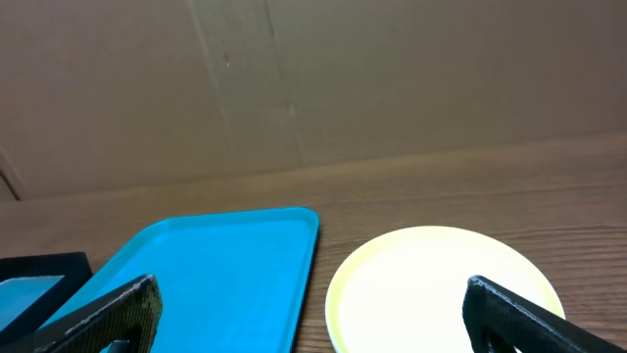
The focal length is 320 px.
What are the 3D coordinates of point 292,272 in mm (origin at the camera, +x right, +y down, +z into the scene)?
(-21, 113, 371)

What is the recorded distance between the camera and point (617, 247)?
0.31 m

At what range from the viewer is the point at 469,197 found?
440mm

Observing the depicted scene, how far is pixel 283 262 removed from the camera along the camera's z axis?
0.39 metres

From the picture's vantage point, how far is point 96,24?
604 mm

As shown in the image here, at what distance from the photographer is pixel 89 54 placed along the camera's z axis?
635 millimetres

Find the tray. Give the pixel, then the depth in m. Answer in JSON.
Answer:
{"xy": [225, 265], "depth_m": 0.408}

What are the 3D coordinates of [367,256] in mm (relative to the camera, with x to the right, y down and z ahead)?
(60, 85, 334)

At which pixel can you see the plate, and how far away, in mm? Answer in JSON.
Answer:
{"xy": [431, 284], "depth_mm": 304}

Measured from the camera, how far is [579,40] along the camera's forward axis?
0.47 m

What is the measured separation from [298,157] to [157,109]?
0.31 m

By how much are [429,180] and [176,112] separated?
20.03 inches

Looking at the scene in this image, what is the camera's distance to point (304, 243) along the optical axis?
415mm

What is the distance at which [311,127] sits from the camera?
2.014ft

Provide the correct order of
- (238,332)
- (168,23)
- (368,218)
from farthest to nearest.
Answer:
(168,23) > (368,218) > (238,332)

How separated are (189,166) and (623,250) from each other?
707mm

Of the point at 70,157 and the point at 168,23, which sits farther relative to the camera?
the point at 70,157

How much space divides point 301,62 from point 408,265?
39.5 centimetres

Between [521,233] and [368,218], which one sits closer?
[521,233]
